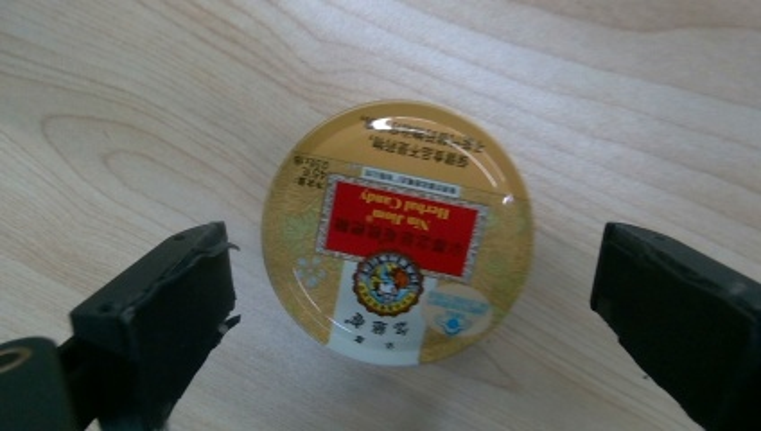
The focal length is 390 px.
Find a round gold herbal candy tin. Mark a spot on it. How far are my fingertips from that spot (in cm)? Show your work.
Where the fingertips would meet: pixel (410, 237), depth ≈ 11.2 cm
Round gold herbal candy tin: pixel (397, 232), depth ≈ 9.9 cm
Ahead = object depth − fingertip depth = 9.9 − 11.2 = -1.3 cm
Right of the fingertips ≈ -0.4 cm
Down from the fingertips ≈ -0.2 cm
Straight-line distance = √(ahead² + right² + down²) = √((-1.3)² + (-0.4)² + (-0.2)²) = 1.4 cm
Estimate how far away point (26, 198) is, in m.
0.12
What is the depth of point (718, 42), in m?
0.11
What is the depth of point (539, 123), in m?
0.12
